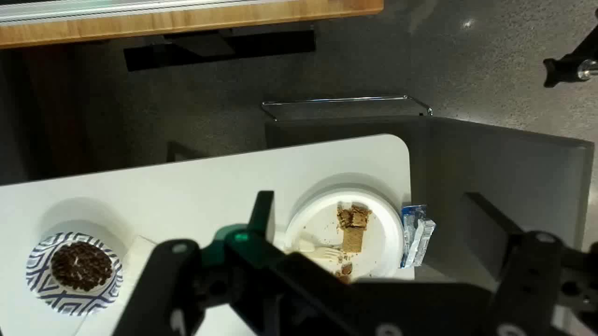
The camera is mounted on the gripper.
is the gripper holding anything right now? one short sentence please it doesn't look like the gripper is holding anything.
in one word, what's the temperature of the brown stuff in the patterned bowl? unknown
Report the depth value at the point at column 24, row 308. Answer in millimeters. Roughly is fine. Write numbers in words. Six hundred seven millimetres
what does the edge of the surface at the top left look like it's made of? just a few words looks like wood
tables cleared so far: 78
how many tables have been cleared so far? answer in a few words 78 tables
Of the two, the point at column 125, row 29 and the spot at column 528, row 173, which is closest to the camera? The point at column 125, row 29
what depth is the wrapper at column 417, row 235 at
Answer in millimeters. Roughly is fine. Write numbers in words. Six hundred two millimetres
